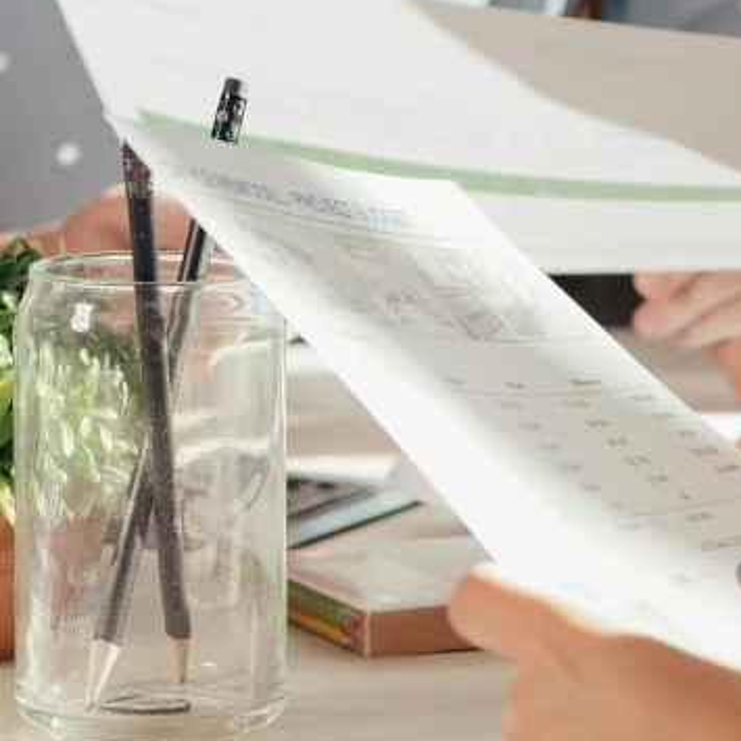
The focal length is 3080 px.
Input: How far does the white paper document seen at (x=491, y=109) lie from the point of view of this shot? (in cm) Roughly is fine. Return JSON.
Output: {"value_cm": 99}
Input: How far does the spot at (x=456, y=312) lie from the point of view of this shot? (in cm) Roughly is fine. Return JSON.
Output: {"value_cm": 79}
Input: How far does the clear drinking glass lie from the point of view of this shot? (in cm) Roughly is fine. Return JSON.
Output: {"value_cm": 77}
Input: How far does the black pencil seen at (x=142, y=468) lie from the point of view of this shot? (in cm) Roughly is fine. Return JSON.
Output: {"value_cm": 76}
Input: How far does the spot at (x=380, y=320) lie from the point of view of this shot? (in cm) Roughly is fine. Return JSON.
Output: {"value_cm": 77}
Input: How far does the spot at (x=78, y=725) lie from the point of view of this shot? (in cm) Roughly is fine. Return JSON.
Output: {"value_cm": 76}
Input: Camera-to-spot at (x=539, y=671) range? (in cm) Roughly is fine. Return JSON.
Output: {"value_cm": 68}
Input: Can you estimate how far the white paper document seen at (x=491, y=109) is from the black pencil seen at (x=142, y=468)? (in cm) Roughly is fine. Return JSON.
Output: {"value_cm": 28}
